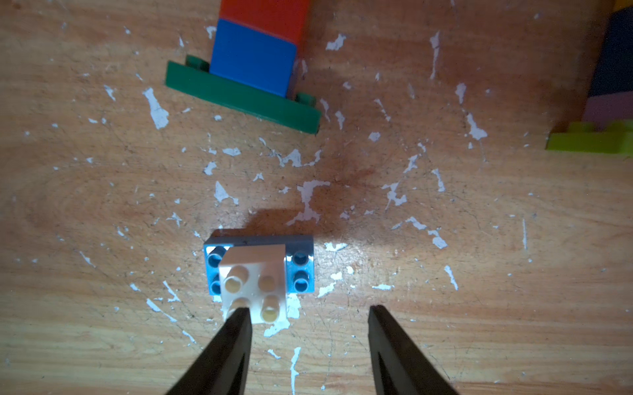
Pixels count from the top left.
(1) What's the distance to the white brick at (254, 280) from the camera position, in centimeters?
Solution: Roughly 10.7 centimeters.
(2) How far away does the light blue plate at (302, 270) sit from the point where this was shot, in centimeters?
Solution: About 12.8 centimeters from the camera.
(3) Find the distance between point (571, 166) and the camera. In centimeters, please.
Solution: 13.3 centimeters or so.
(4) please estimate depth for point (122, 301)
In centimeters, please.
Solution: Depth: 14.6 centimeters.
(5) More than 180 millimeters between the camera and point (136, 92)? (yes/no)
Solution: no
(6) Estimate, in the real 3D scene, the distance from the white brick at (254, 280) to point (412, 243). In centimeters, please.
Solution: I'd say 9.9 centimeters.
